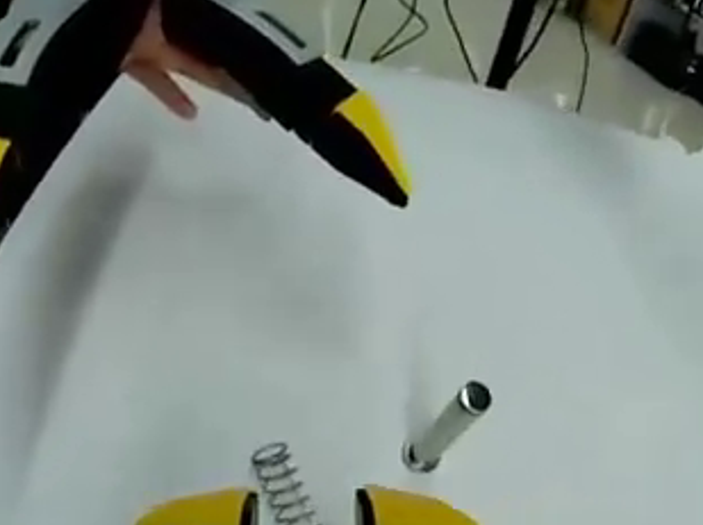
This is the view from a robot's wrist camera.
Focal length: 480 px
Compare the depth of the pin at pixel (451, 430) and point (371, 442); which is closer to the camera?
the pin at pixel (451, 430)
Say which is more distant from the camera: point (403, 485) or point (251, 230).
point (251, 230)
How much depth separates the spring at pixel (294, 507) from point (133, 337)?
3.8cm
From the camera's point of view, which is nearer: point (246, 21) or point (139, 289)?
point (246, 21)
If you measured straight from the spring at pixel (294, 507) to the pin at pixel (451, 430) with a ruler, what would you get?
6.5cm
